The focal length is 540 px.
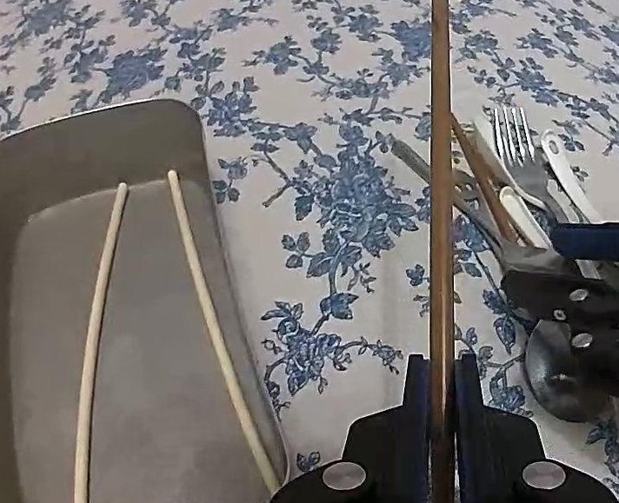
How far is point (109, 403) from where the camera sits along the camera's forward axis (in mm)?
216

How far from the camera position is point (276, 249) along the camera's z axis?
0.271 metres

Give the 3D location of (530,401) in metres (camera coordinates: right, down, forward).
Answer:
(0.095, 0.068, 0.215)

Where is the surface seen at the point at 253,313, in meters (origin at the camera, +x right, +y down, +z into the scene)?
(-0.027, 0.028, 0.247)

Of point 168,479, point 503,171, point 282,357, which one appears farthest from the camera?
point 503,171

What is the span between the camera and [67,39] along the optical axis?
0.414 meters

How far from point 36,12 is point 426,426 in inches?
21.53

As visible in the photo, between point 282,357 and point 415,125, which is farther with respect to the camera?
point 415,125

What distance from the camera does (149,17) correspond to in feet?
1.419

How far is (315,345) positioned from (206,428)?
61 millimetres

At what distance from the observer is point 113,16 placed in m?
0.437

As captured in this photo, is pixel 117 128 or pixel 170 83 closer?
pixel 117 128

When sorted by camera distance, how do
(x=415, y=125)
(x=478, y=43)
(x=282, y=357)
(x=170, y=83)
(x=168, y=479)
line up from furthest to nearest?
(x=478, y=43) > (x=170, y=83) > (x=415, y=125) > (x=282, y=357) > (x=168, y=479)

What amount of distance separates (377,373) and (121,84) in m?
0.280

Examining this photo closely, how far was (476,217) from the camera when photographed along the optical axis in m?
0.283

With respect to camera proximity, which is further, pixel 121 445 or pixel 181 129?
pixel 181 129

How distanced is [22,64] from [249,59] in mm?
206

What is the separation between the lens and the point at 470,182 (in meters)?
0.300

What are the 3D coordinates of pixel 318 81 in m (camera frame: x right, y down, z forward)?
(0.003, -0.119, 0.365)

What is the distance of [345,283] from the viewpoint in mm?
257

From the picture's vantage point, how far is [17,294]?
0.250 metres

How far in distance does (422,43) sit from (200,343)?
1.006 feet

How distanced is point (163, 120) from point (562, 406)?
0.237 meters
